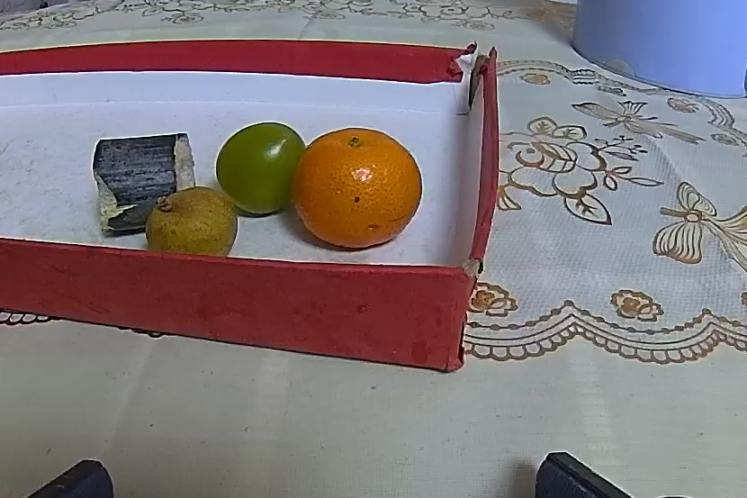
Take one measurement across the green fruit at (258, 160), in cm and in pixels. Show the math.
Physical span ≈ 3.4 cm
Edge pixels: (244, 211), (269, 122)
Apparent span = sqrt((269 - 244)^2 + (211 - 122)^2) = 92 px
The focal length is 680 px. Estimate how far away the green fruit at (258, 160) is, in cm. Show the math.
Distance = focal length * physical span / apparent span = 680 * 3.4 / 92 = 25.1 cm
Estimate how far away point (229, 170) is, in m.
0.239
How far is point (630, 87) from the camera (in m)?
0.389
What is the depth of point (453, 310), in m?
0.171
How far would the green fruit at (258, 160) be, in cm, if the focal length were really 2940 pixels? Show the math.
Distance = focal length * physical span / apparent span = 2940 * 3.4 / 92 = 108.7 cm
